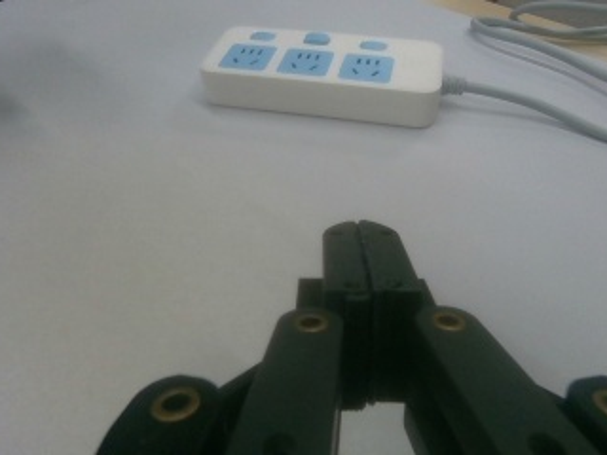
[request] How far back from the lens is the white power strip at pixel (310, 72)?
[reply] The depth is 277 millimeters.
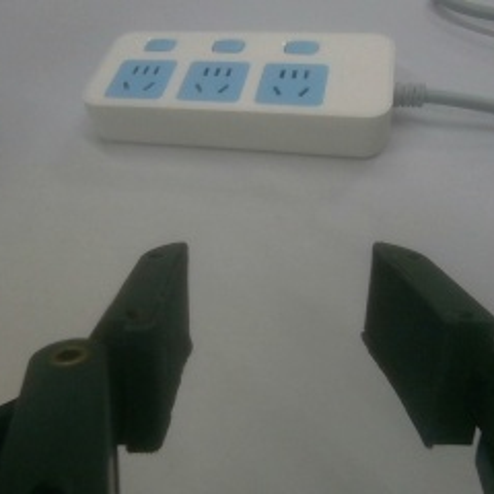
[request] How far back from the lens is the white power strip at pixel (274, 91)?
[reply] The depth is 231 millimeters.
